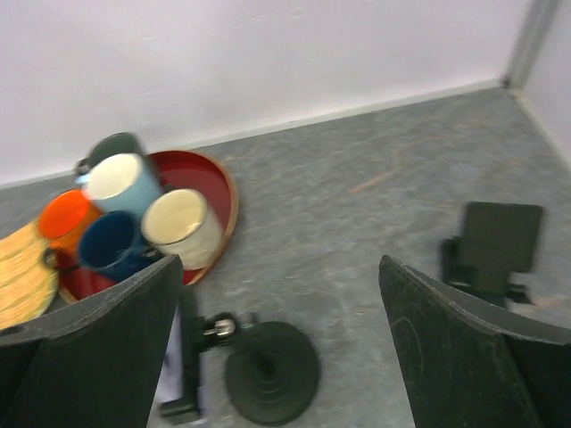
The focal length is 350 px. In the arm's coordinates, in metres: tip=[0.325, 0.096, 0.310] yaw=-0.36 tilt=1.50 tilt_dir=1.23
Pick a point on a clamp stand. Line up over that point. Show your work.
Clamp stand: at (272, 374)
Going straight down, the gripper lands at: (341, 388)
Gap right in the image ≈ -0.073 m
Gap up in the image ≈ 0.015 m
Image right, in the arm's axes = (cos(yaw), sin(yaw)) = (cos(-0.36), sin(-0.36)) = (0.936, -0.352)
Image up, in the arm's axes = (-sin(yaw), cos(yaw)) = (0.352, 0.936)
Move = gap right × image right + gap up × image up = -0.073 × (0.936, -0.352) + 0.015 × (0.352, 0.936) = (-0.063, 0.040) m
Target = tip + move = (0.325, 0.096) + (-0.063, 0.040) = (0.262, 0.136) m
Distance to move = √((-0.063)² + 0.040²) = 0.075 m
Lined up before the move (within 0.02 m)? 0.075 ≥ 0.02, so no
